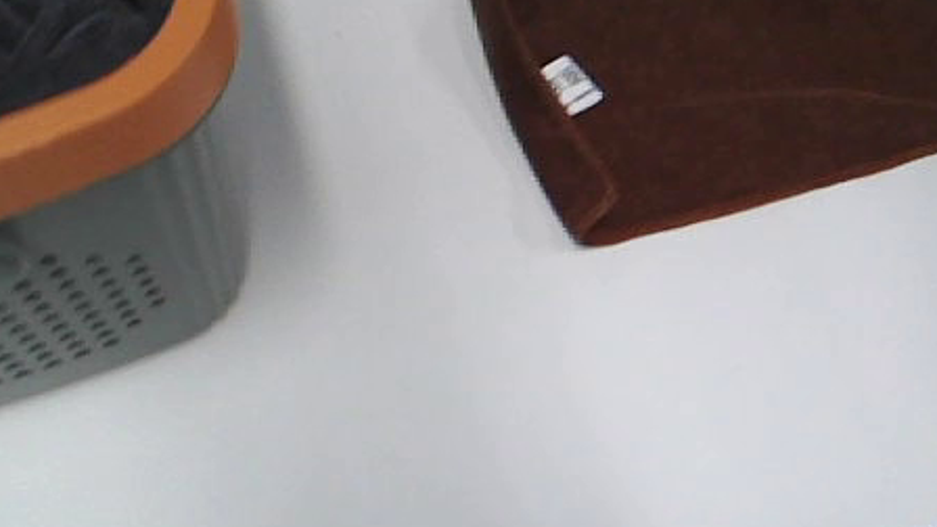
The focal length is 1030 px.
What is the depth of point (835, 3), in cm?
51.2
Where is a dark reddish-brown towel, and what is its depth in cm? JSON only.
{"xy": [764, 80], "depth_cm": 49.1}
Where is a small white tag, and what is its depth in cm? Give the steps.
Location: (578, 93)
Edges: (557, 60), (588, 107)
Size in the image = √((588 − 557)² + (107 − 60)²) = 56 px
True size ≈ 2.7 cm
Depth = focal length × true size ÷ size in the image = 1030 × 2.7 ÷ 56 = 49.7 cm
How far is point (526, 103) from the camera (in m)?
0.455
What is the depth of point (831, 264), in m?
0.475
